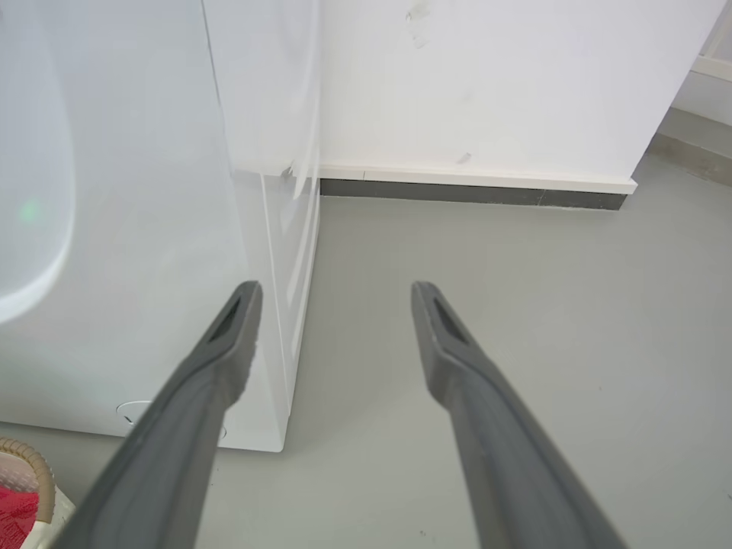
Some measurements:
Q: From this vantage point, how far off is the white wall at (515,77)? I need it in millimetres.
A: 704 mm.
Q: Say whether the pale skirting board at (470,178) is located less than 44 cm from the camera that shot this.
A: Nope.
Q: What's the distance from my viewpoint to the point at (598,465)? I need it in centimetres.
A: 48.5 cm.
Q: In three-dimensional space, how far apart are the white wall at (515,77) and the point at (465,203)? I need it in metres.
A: 0.275 m.
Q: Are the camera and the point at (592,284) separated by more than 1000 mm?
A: Nope.
